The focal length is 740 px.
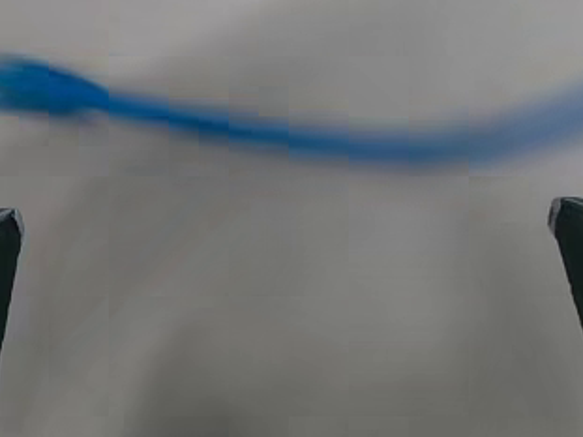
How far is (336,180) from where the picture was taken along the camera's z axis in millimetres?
142

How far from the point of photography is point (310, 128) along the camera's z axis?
0.15 meters

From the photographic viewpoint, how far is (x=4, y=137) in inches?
5.76

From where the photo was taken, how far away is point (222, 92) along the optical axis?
0.510ft

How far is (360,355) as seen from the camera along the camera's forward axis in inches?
4.68

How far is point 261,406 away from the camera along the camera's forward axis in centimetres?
11.6

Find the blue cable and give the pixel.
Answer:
[377,137]

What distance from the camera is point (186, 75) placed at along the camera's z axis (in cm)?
15.8

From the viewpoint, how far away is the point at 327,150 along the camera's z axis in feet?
0.48

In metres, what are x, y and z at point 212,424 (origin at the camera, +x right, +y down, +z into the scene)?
(-0.012, 0.031, 0.114)
